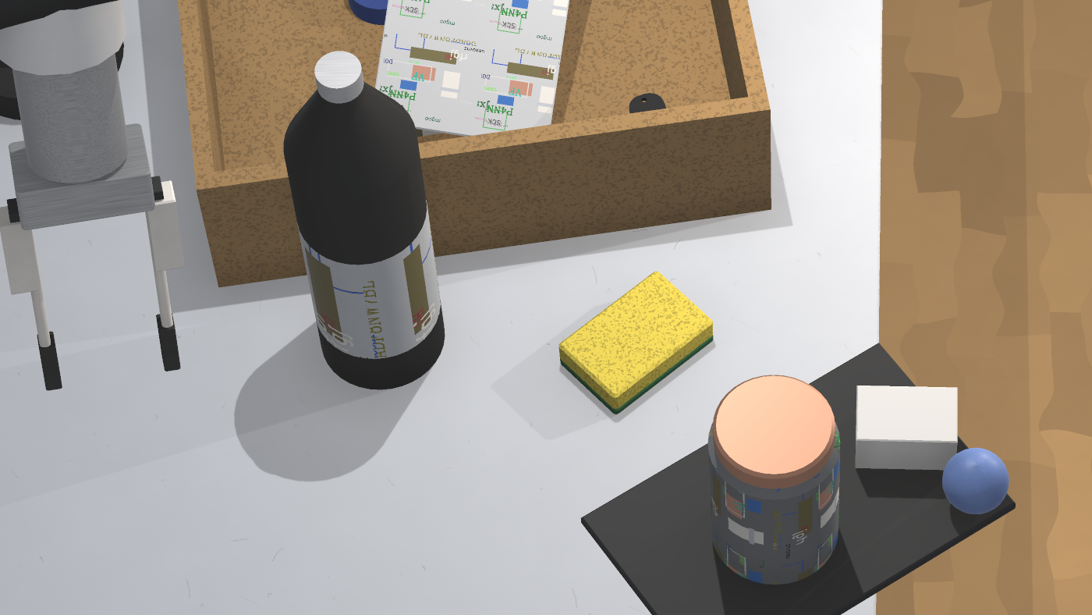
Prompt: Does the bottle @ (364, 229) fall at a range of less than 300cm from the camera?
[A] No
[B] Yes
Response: [B] Yes

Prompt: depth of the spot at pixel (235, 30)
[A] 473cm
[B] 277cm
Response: [B] 277cm

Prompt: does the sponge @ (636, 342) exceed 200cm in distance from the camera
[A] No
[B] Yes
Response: [B] Yes

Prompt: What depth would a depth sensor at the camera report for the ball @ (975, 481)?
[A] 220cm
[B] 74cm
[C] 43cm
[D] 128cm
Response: [A] 220cm

